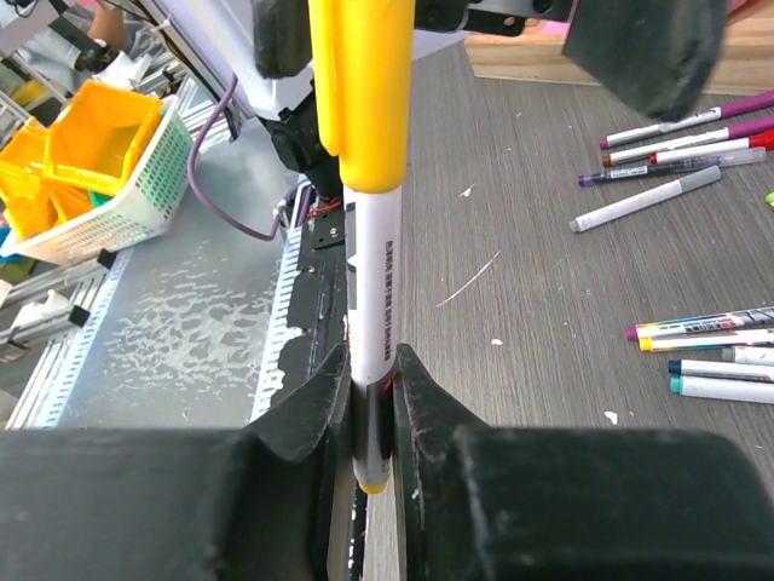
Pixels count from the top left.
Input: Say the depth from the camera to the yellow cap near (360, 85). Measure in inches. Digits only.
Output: 2.6
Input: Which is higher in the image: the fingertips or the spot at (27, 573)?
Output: the fingertips
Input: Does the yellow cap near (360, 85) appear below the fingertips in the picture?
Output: no
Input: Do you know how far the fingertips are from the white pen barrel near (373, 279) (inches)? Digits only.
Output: 2.4
